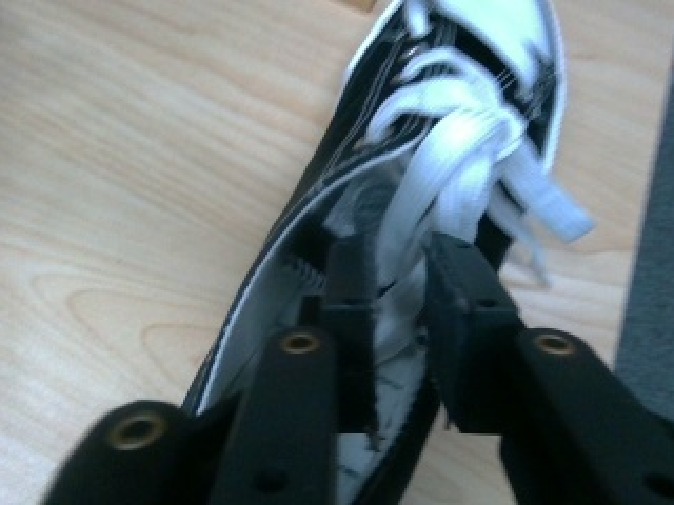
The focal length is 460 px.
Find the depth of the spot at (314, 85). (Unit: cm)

21.4 cm

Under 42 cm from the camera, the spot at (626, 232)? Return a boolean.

true

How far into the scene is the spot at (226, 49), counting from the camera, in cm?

21.6 cm

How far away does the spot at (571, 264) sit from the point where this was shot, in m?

0.196 m

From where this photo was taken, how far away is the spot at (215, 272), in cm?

17.8 cm

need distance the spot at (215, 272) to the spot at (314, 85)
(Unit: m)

0.100 m

